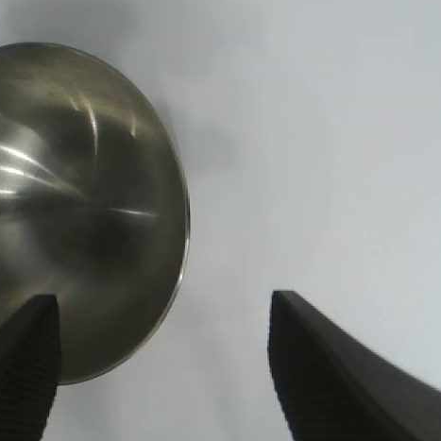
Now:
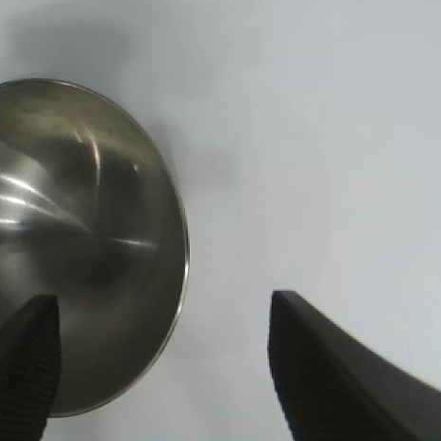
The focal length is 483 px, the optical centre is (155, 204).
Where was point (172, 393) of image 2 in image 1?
[173, 360]
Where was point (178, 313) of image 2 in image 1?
[178, 284]
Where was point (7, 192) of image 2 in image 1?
[4, 162]
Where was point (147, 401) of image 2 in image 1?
[149, 368]
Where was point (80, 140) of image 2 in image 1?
[77, 108]
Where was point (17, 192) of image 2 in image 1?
[14, 162]
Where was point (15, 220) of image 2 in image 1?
[14, 190]
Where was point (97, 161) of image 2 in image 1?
[95, 129]
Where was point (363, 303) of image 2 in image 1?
[364, 270]
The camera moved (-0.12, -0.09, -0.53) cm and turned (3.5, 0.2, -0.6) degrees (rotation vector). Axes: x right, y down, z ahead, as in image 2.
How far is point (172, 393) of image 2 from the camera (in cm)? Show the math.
In image 1: (173, 360)
Lens distortion: small
With the camera's turn undone = (173, 360) rotated by (-3.5, -0.2, 0.6) degrees = (170, 393)
Disparity in x = 170 - 172 = -2 px, too small to triangulate
Estimated depth ≈ 35.3 cm
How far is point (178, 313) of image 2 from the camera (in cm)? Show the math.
In image 1: (178, 284)
Lens distortion: small
With the camera's turn undone = (178, 284) rotated by (-3.5, -0.2, 0.6) degrees = (176, 315)
Disparity in x = 176 - 178 = -2 px, too small to triangulate
Estimated depth ≈ 26.5 cm
